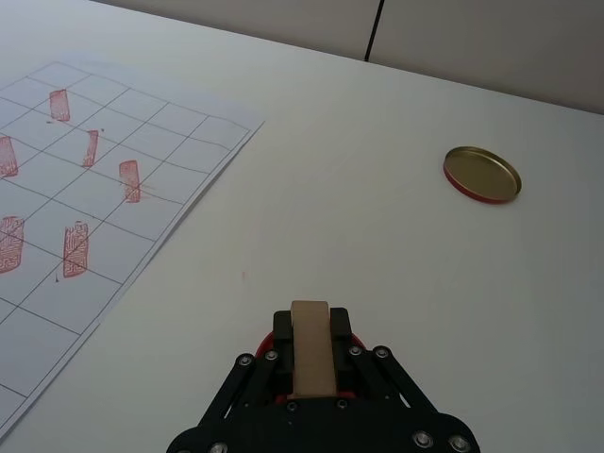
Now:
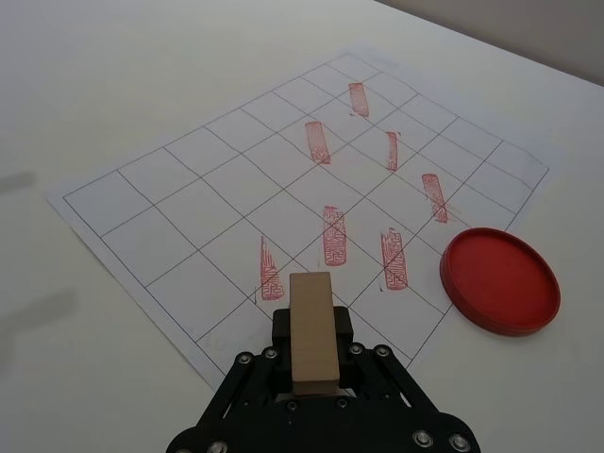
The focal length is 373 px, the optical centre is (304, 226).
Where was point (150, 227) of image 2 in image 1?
out of view
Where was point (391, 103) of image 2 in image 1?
[96, 103]
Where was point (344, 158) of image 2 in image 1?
[35, 165]
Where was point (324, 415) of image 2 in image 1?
on the gripper
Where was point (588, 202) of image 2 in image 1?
[284, 152]
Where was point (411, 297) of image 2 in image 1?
[90, 279]
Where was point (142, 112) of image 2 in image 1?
out of view
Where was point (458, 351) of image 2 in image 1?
[132, 315]
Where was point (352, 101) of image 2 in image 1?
[51, 109]
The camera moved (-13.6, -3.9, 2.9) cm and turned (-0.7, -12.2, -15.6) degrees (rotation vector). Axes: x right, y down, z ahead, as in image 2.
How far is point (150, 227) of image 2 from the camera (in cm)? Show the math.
Same point in image 1: out of view, so can't triangulate
Depth by eye ≈ 20.8 cm
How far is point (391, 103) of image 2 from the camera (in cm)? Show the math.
Same point in image 1: (96, 103)
Lens distortion: small
Corrected for the turn = (96, 103) rotated by (0.7, 12.2, 15.6) degrees = (226, 70)
Shift in x = 226 − 391 = -165 px
Pixels from centre = 226 − 304 = -78 px
Depth = (focal length × move right − pixels from centre × move ahead) ÷ shift = (373 × (-13.6) − (-78) × 2.9) ÷ (-165) = (-5072.8 − (-226.2)) ÷ (-165) = -4846.6 ÷ (-165) = 29.4 cm
